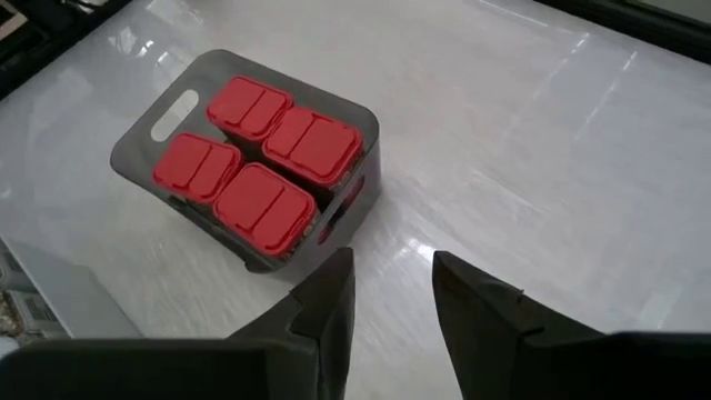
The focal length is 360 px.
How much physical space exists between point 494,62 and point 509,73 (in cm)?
2.0

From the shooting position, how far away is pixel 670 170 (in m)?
0.29

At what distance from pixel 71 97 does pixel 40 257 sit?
277 mm

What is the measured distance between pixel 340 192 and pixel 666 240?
0.807 ft

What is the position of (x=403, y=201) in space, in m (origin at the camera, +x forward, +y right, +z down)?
(0.318, 0.039, 0.000)

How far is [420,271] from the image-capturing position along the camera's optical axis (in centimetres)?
29.1

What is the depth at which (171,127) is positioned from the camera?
0.32 meters

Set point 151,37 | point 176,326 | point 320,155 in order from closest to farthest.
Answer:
1. point 320,155
2. point 176,326
3. point 151,37

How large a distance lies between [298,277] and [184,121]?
0.17 meters

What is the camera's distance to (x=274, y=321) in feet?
0.20

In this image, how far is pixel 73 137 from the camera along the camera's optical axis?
436 mm

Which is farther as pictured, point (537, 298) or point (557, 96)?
point (557, 96)

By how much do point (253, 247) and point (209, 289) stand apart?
4.64 inches

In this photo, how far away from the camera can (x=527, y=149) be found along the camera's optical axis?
0.32m

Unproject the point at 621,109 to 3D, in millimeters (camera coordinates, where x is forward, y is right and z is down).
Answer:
(316, 233, -82)

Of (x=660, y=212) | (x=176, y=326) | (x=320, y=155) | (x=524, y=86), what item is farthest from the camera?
(x=524, y=86)

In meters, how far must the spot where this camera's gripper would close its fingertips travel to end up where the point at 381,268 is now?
0.19

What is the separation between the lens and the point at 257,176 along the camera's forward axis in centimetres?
24.9

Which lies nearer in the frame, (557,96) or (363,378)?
(363,378)

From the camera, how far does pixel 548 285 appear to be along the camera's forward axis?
0.27 metres

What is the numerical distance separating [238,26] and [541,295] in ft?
1.51

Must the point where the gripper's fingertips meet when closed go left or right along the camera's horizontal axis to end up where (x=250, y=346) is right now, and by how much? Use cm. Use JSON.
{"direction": "left", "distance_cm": 2.1}

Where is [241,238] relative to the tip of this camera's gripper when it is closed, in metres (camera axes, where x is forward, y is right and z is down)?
(0.129, -0.089, 0.006)

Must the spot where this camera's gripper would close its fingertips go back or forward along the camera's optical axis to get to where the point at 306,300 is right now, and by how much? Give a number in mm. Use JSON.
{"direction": "back", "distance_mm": 39}

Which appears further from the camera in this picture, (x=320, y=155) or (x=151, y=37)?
(x=151, y=37)

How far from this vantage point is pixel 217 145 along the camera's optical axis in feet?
0.89

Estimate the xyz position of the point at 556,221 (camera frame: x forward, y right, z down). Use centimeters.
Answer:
(28.7, 15.7, 1.6)
